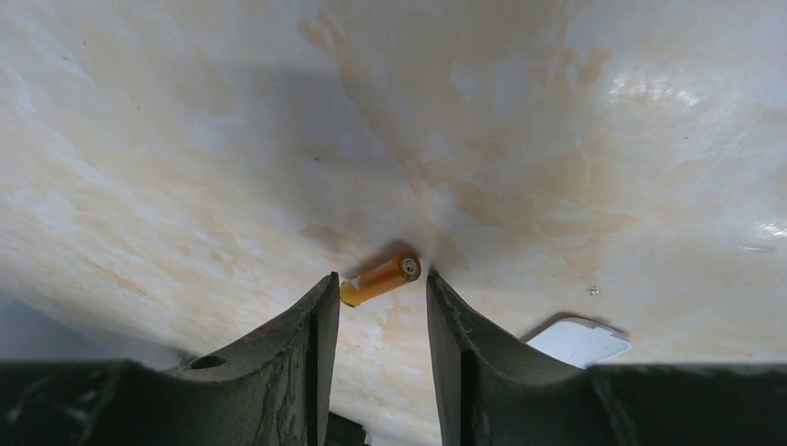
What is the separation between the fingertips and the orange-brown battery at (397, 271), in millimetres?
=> 11 millimetres
